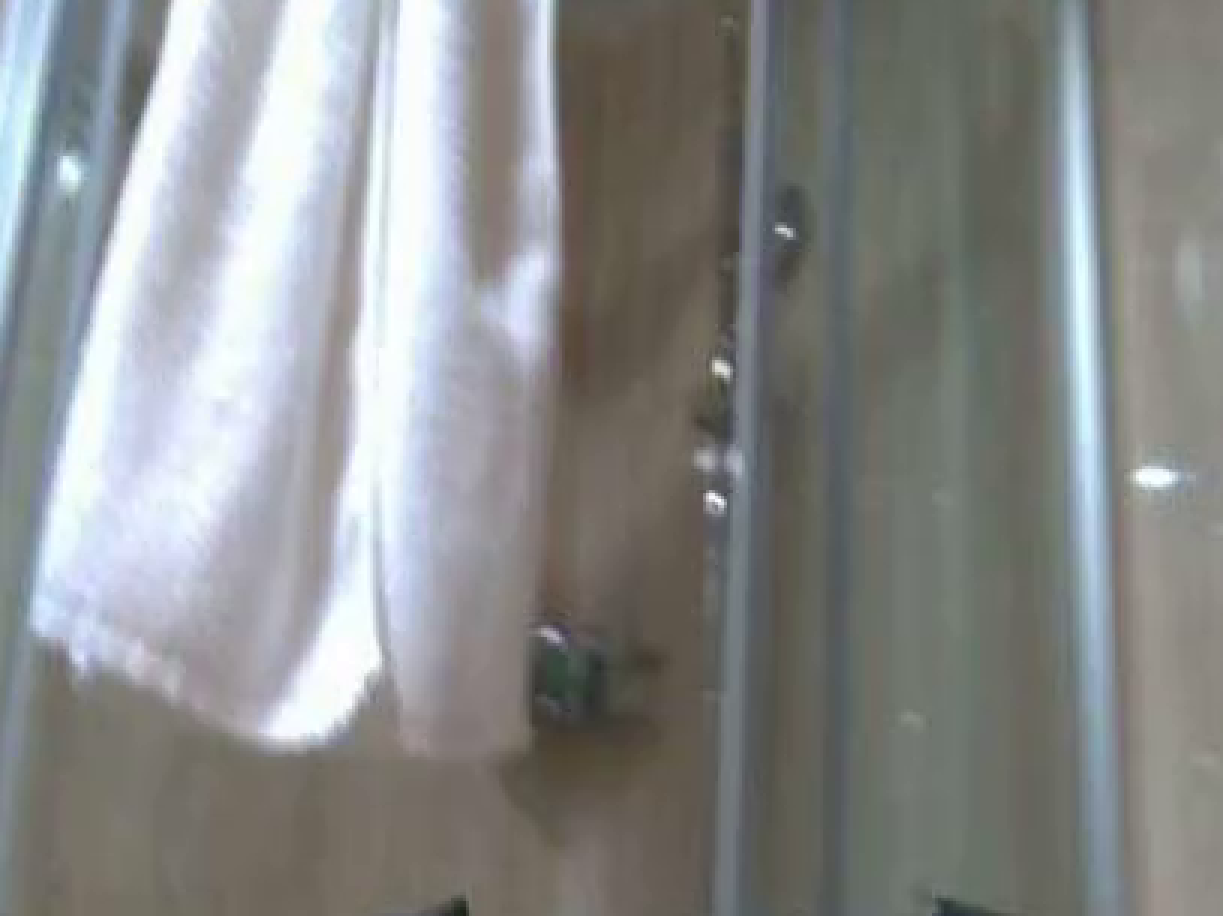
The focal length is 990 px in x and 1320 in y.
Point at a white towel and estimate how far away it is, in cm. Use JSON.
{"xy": [292, 542], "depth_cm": 48.4}
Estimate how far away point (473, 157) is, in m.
0.528
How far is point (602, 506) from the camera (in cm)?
156.2
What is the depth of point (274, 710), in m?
0.473
